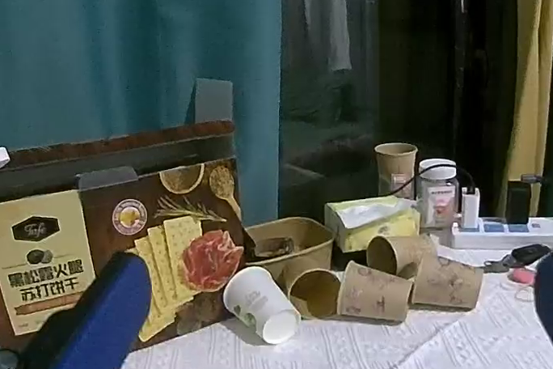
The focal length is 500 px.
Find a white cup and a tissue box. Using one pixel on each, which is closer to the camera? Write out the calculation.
White cup: pixel (262, 306), depth: about 56.1 cm
Tissue box: pixel (371, 217), depth: about 73.2 cm
Comparison: 56.1 < 73.2
Closer: white cup
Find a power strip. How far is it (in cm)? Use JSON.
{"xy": [508, 233], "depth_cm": 78.5}
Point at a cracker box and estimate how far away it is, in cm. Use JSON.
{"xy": [104, 237], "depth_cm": 48.9}
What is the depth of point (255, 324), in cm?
55.4
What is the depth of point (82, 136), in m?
0.587
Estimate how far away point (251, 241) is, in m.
0.716
